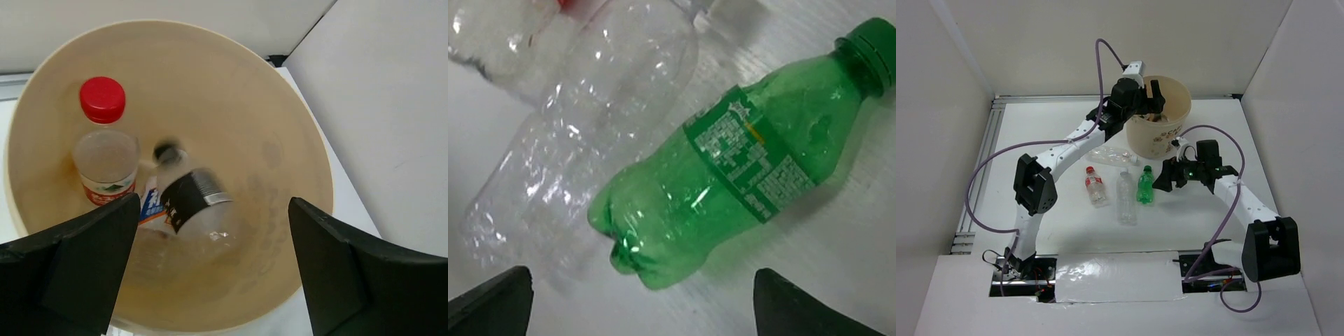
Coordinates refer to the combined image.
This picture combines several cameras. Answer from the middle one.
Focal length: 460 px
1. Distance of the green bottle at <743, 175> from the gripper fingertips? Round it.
That's about 7 centimetres.
